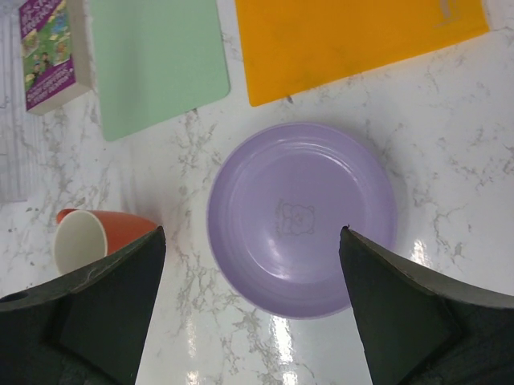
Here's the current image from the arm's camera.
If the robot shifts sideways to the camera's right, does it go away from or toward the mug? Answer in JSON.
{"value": "away from"}
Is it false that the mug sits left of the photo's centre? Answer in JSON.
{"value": "no"}
